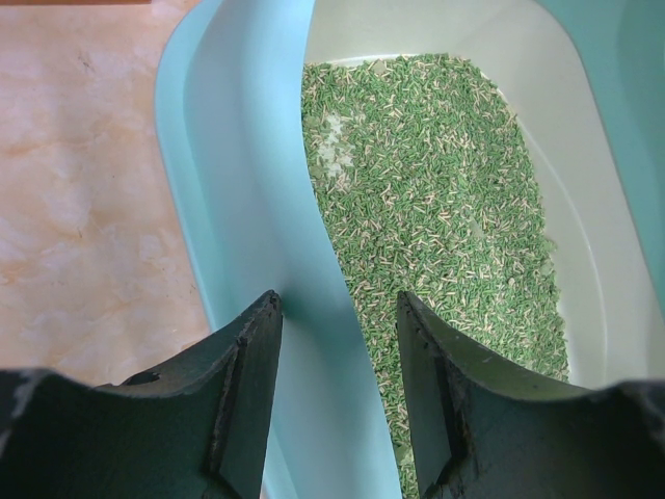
is the spot at column 44, row 214 further away than 100 mm from cam
Answer: yep
How far from the camera would you say the spot at column 528, row 310 is? A rough figure will do.
Answer: 368 mm
Compute the depth of the spot at column 615, row 100 in camera coordinates. A rough figure will do.
Answer: 305 mm
Measure how much further back the spot at column 448, row 267 is relative to the spot at column 41, row 183. A rough figure will do.
Answer: 85 mm
The spot at column 36, row 87 is how far from the camera? A rough figure will do.
Answer: 246 mm
